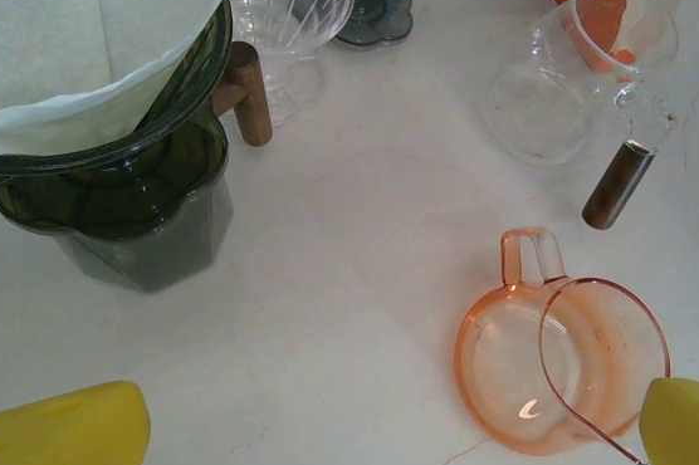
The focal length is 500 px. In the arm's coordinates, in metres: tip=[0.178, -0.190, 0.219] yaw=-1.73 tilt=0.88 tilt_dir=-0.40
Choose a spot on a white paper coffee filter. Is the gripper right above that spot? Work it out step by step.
White paper coffee filter: at (89, 28)
Going straight down, the gripper lands at: (292, 422)
Gap right in the picture ~ -0.092 m
Gap up in the picture ~ 0.127 m
Picture right, in the arm's axes = (cos(yaw), sin(yaw)) = (cos(-1.73), sin(-1.73)) = (-0.159, -0.987)
Picture up, in the arm's axes = (-sin(yaw), cos(yaw)) = (0.987, -0.159)
Move = gap right * picture right + gap up * picture up = -0.092 * (-0.159, -0.987) + 0.127 * (0.987, -0.159) = (0.140, 0.071) m
Goal = tip + move = (0.178, -0.190) + (0.140, 0.071) = (0.318, -0.119) m
Length of the move = sqrt(0.140**2 + 0.071**2) = 0.157 m
Lined up (within 0.02 m)? 0.157 >= 0.02, so no
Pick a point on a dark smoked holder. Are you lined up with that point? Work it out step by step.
Dark smoked holder: at (122, 191)
Going straight down, the gripper lands at: (292, 422)
Gap right in the picture ~ -0.083 m
Gap up in the picture ~ 0.085 m
Picture right, in the arm's axes = (cos(yaw), sin(yaw)) = (cos(-1.73), sin(-1.73)) = (-0.159, -0.987)
Picture up, in the arm's axes = (-sin(yaw), cos(yaw)) = (0.987, -0.159)
Move = gap right * picture right + gap up * picture up = -0.083 * (-0.159, -0.987) + 0.085 * (0.987, -0.159) = (0.097, 0.068) m
Goal = tip + move = (0.178, -0.190) + (0.097, 0.068) = (0.275, -0.122) m
Length of the move = sqrt(0.097**2 + 0.068**2) = 0.118 m
Lined up (within 0.02 m)? 0.118 >= 0.02, so no
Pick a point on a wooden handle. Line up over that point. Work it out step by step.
Wooden handle: at (249, 97)
Going straight down, the gripper lands at: (292, 422)
Gap right in the picture ~ -0.039 m
Gap up in the picture ~ 0.162 m
Picture right, in the arm's axes = (cos(yaw), sin(yaw)) = (cos(-1.73), sin(-1.73)) = (-0.159, -0.987)
Picture up, in the arm's axes = (-sin(yaw), cos(yaw)) = (0.987, -0.159)
Move = gap right * picture right + gap up * picture up = -0.039 * (-0.159, -0.987) + 0.162 * (0.987, -0.159) = (0.166, 0.013) m
Goal = tip + move = (0.178, -0.190) + (0.166, 0.013) = (0.344, -0.177) m
Length of the move = sqrt(0.166**2 + 0.013**2) = 0.167 m
Lined up before moving (within 0.02 m)? 0.167 >= 0.02, so no
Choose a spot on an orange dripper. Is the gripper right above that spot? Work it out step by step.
Orange dripper: at (555, 355)
Going straight down, the gripper lands at: (292, 422)
Gap right in the picture ~ 0.172 m
Gap up in the picture ~ 0.041 m
Picture right, in the arm's axes = (cos(yaw), sin(yaw)) = (cos(-1.73), sin(-1.73)) = (-0.159, -0.987)
Picture up, in the arm's axes = (-sin(yaw), cos(yaw)) = (0.987, -0.159)
Move = gap right * picture right + gap up * picture up = 0.172 * (-0.159, -0.987) + 0.041 * (0.987, -0.159) = (0.013, -0.176) m
Goal = tip + move = (0.178, -0.190) + (0.013, -0.176) = (0.191, -0.366) m
Length of the move = sqrt(0.013**2 + (-0.176)**2) = 0.176 m
Lined up (within 0.02 m)? 0.176 >= 0.02, so no
